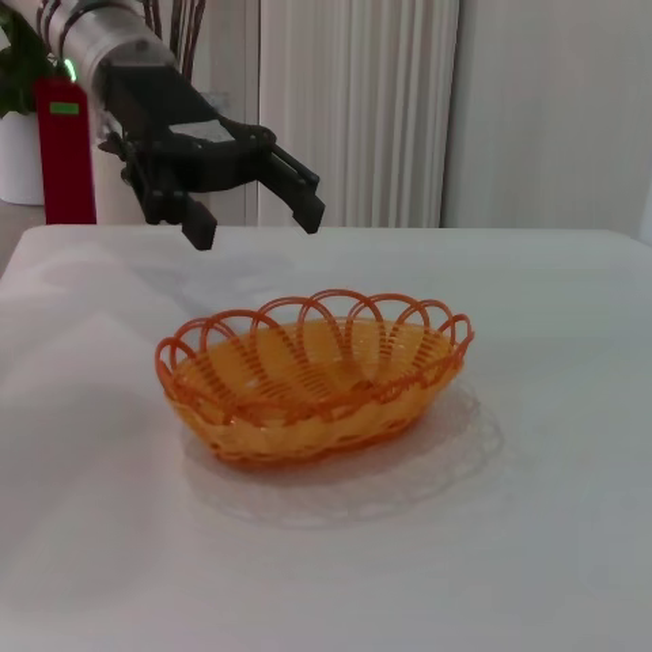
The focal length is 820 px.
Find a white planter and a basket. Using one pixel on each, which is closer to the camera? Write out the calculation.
White planter: at (19, 129), depth ≈ 279.1 cm
Basket: at (300, 390), depth ≈ 44.5 cm
Comparison: 44.5 < 279.1
Closer to the camera: basket
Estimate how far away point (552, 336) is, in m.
0.582
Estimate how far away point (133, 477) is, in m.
0.370
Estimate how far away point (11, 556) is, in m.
0.312
